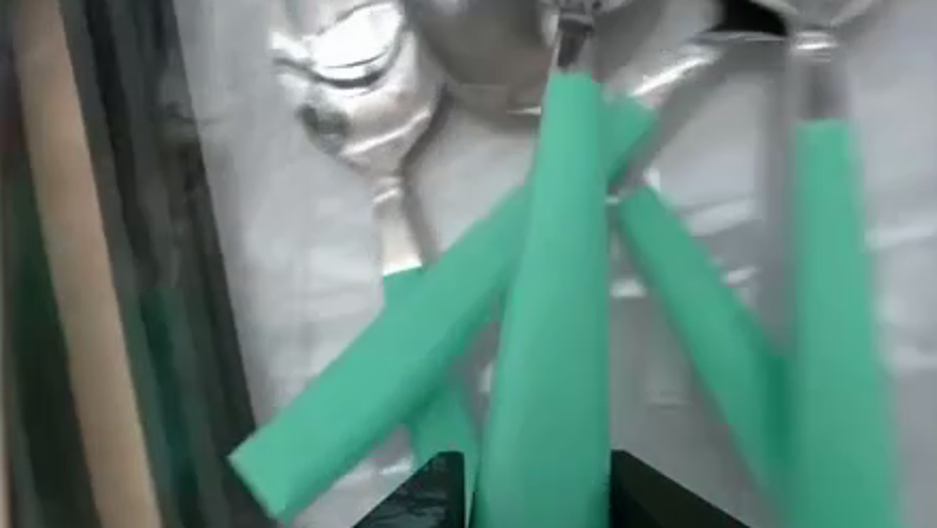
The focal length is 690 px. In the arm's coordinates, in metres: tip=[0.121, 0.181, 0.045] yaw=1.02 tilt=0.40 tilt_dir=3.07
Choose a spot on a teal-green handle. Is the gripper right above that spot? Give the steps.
Teal-green handle: at (535, 301)
Going straight down, the gripper lands at: (525, 490)
Offset right in the picture: about 0.002 m
Offset up in the picture: about 0.029 m
Picture right, in the arm's axes = (cos(yaw), sin(yaw)) = (cos(1.02), sin(1.02)) = (0.523, 0.852)
Picture up, in the arm's axes = (-sin(yaw), cos(yaw)) = (-0.852, 0.523)
Move = offset right * picture right + offset up * picture up = 0.002 * (0.523, 0.852) + 0.029 * (-0.852, 0.523) = (-0.024, 0.017) m
New position = tip + move = (0.121, 0.181) + (-0.024, 0.017) = (0.097, 0.198) m
Distance to move = sqrt((-0.024)^2 + 0.017^2) = 0.029 m
Lined up (within 0.02 m)? 0.029 >= 0.02, so no
